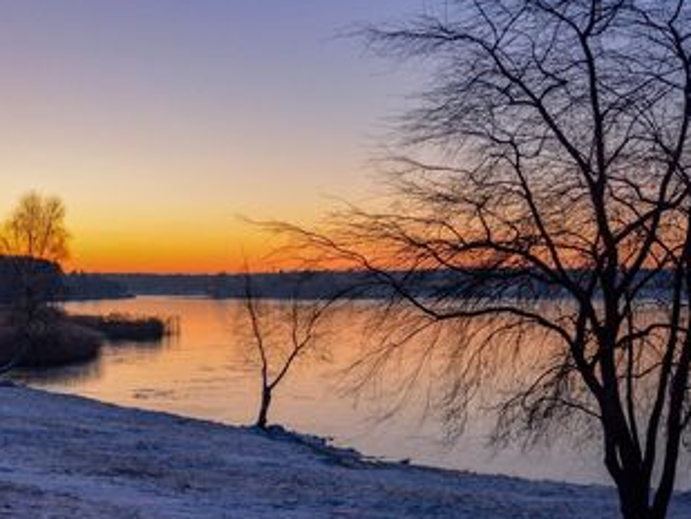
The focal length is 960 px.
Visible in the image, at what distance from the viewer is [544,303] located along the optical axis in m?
14.8

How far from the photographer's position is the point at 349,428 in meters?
34.6

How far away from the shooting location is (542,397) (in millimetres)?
13585

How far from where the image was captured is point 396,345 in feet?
42.7

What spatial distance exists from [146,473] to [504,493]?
7.28 meters

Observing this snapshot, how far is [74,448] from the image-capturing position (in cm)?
2064

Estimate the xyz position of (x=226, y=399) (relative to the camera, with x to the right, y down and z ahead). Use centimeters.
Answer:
(-521, 613, 4205)

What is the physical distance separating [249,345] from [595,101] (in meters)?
52.2

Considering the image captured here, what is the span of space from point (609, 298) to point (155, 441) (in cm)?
1369

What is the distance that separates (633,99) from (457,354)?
164 inches

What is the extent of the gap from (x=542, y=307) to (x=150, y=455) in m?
10.2

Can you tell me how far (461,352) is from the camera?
13.5 metres

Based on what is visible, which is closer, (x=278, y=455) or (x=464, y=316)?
(x=464, y=316)

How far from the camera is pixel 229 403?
40530 mm

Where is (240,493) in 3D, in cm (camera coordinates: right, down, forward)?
(-187, 415, 1705)

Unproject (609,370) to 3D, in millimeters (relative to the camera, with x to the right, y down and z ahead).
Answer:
(3583, 1506, 13270)

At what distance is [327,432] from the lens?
33606mm

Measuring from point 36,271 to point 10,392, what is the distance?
519 inches

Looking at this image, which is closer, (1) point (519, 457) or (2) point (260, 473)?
(2) point (260, 473)

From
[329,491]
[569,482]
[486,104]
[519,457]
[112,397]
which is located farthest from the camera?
[112,397]

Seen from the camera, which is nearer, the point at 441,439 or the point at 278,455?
the point at 278,455

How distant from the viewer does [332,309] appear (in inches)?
512

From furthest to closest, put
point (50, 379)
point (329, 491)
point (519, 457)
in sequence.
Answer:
1. point (50, 379)
2. point (519, 457)
3. point (329, 491)
